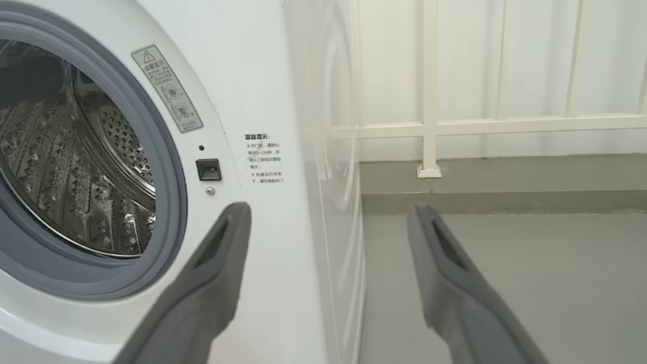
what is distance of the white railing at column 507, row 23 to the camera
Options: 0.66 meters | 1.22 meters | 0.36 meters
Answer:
1.22 meters
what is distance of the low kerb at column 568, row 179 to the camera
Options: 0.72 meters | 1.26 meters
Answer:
1.26 meters
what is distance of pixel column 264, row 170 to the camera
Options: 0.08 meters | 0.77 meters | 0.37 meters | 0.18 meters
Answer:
0.37 meters
